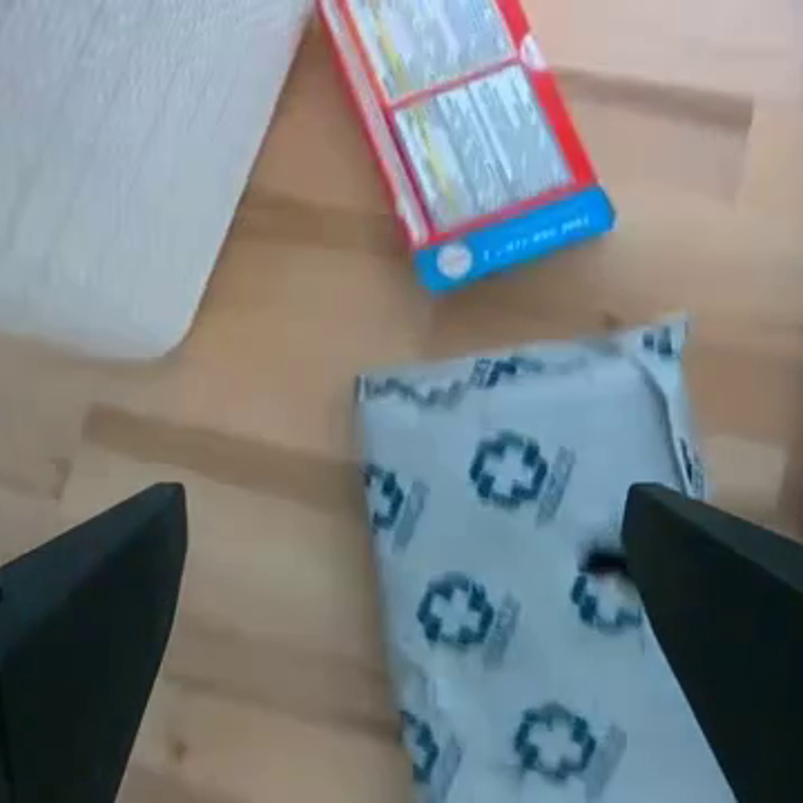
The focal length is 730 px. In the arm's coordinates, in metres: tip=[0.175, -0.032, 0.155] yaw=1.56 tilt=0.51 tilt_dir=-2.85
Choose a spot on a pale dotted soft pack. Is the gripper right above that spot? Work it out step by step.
Pale dotted soft pack: at (540, 536)
Spot straight below the gripper: (453, 507)
Gap right in the image ≈ 0.028 m
Gap up in the image ≈ -0.009 m
Image right, in the arm's axes = (cos(yaw), sin(yaw)) = (cos(1.56), sin(1.56)) = (0.011, 1.000)
Image up, in the arm's axes = (-sin(yaw), cos(yaw)) = (-1.000, 0.011)
Move = gap right × image right + gap up × image up = 0.028 × (0.011, 1.000) + (-0.009) × (-1.000, 0.011) = (0.009, 0.028) m
Goal = tip + move = (0.175, -0.032) + (0.009, 0.028) = (0.184, -0.004) m
Distance to move = √(0.009² + 0.028²) = 0.029 m
Lined up (within 0.02 m)? 0.029 ≥ 0.02, so no
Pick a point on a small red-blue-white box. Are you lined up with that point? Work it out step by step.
Small red-blue-white box: at (460, 123)
Spot straight below the gripper: (453, 507)
Gap right in the image ≈ 0.004 m
Gap up in the image ≈ 0.145 m
Image right, in the arm's axes = (cos(yaw), sin(yaw)) = (cos(1.56), sin(1.56)) = (0.011, 1.000)
Image up, in the arm's axes = (-sin(yaw), cos(yaw)) = (-1.000, 0.011)
Move = gap right × image right + gap up × image up = 0.004 × (0.011, 1.000) + 0.145 × (-1.000, 0.011) = (-0.145, 0.006) m
Goal = tip + move = (0.175, -0.032) + (-0.145, 0.006) = (0.030, -0.026) m
Distance to move = √((-0.145)² + 0.006²) = 0.145 m
Lined up (within 0.02 m)? 0.145 ≥ 0.02, so no
